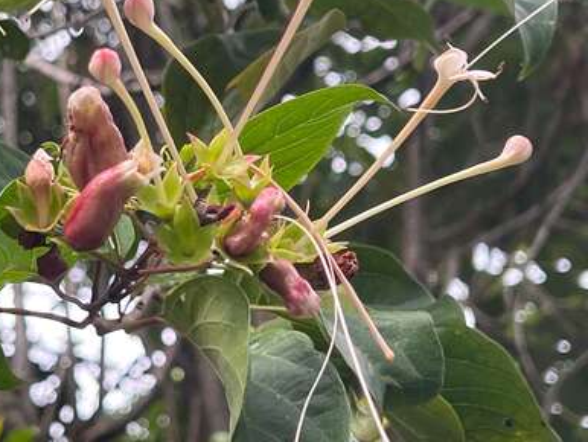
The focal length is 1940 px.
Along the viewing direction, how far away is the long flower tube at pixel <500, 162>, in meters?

Around 0.357 m.

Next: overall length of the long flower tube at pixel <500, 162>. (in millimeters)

Around 41 mm.

